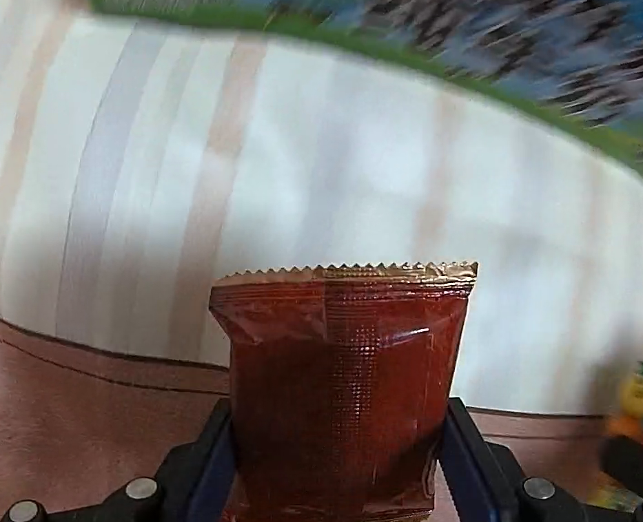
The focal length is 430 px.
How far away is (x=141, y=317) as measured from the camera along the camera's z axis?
0.545 feet

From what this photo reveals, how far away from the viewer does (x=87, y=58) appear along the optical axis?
0.541ft

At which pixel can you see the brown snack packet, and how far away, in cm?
[340, 398], 9.0 cm

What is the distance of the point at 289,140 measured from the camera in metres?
0.178

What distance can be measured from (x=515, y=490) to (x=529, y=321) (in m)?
0.147

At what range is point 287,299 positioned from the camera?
0.088 meters

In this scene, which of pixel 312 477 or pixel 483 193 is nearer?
pixel 312 477

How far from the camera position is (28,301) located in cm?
16.1

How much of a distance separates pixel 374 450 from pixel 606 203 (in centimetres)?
21.1

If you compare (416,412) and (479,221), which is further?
(479,221)

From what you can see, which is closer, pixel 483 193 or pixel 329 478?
pixel 329 478

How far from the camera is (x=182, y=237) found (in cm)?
17.0

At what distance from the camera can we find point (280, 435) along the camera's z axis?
0.300 ft

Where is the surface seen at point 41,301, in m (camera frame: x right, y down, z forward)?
(-0.128, 0.016, 0.162)

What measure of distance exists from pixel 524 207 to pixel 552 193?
0.073ft

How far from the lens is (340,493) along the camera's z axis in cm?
9.4

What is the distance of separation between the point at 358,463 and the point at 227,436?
32 mm

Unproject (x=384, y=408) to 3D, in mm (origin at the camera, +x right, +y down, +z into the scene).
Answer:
(14, 33, 90)
